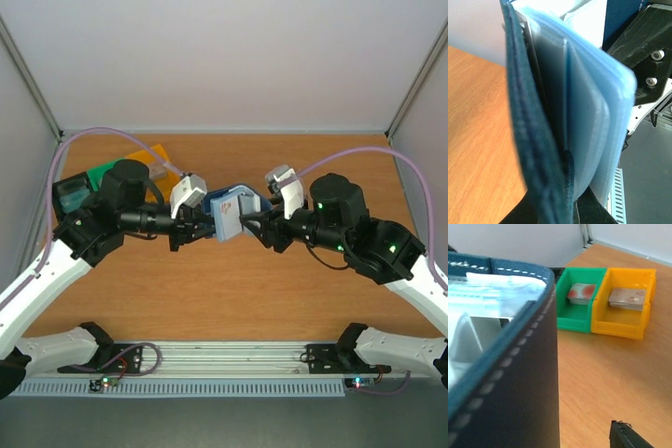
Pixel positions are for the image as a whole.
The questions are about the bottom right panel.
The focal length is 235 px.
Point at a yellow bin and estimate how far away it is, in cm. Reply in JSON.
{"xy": [625, 302], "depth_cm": 59.4}
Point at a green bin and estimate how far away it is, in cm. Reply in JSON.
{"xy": [580, 300], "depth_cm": 64.6}
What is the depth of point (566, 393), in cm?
51.0
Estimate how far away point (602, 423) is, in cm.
45.2
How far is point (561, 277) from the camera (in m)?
0.633
